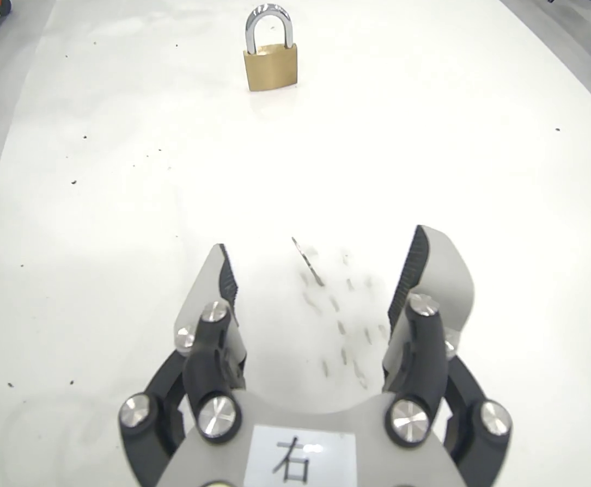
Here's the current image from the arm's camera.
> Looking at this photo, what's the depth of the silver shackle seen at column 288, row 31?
Approximately 20cm
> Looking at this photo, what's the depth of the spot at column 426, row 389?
Approximately 6cm
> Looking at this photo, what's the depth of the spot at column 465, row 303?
Approximately 8cm
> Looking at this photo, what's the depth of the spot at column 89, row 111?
Approximately 22cm
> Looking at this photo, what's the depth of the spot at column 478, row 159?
Approximately 20cm
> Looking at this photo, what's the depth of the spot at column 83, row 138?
Approximately 21cm
